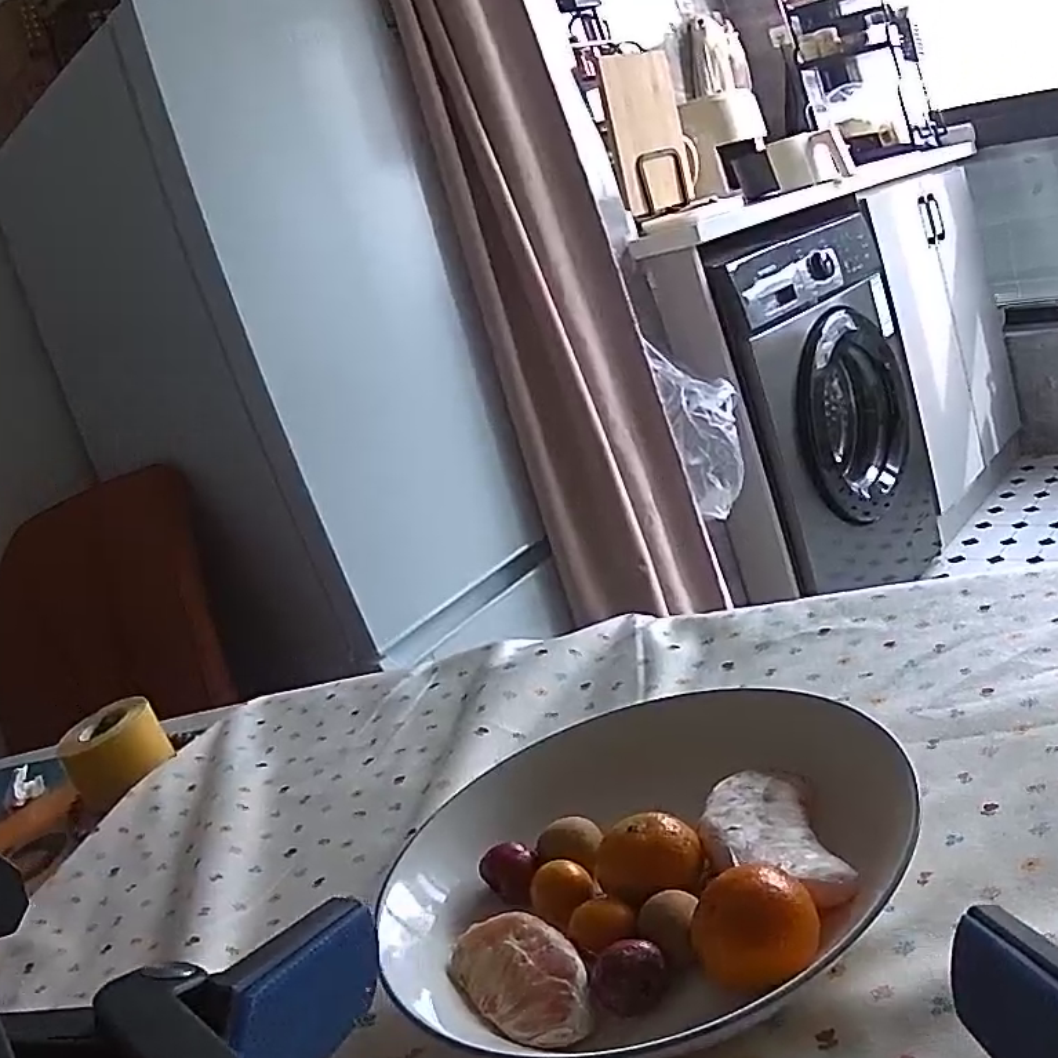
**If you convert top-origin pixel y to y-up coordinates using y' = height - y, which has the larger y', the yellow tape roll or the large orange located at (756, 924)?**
the yellow tape roll

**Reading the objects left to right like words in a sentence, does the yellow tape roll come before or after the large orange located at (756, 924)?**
before

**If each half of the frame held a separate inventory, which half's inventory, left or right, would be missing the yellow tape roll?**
right

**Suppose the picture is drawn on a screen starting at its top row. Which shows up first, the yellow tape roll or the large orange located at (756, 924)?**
the yellow tape roll

